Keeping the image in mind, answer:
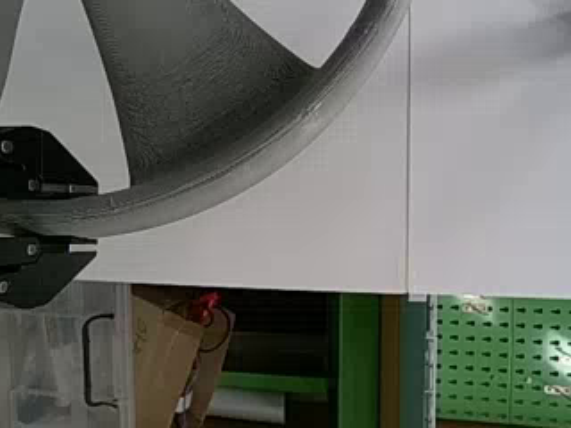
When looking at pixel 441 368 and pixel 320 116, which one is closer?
pixel 320 116

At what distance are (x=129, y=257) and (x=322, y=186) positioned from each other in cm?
25.7

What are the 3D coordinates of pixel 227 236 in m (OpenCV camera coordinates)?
(-0.071, 0.027, 0.465)

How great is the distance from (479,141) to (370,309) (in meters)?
0.28

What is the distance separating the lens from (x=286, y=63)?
0.486ft

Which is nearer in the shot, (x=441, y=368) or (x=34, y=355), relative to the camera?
(x=34, y=355)

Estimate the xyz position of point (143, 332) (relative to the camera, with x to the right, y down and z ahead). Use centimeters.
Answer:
(-31.0, 25.9, 81.2)

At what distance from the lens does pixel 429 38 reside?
446mm

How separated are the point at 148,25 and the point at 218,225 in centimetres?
33.5

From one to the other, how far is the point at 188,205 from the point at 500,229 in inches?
16.14

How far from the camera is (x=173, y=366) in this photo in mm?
795

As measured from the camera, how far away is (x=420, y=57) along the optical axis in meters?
0.45

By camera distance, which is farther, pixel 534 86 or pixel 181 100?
pixel 534 86

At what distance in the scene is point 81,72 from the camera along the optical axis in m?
0.48

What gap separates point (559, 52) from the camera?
43.4cm

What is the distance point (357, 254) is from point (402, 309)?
0.09 meters

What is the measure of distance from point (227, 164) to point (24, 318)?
92.9cm

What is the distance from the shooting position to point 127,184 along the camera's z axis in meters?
0.47

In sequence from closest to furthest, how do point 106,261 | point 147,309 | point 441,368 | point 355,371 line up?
point 106,261 < point 355,371 < point 147,309 < point 441,368

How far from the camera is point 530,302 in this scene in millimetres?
1274

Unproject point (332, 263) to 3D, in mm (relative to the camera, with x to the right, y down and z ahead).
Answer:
(54, 57, 456)

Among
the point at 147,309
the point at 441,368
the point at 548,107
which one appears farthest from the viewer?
the point at 441,368

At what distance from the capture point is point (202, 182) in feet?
0.41
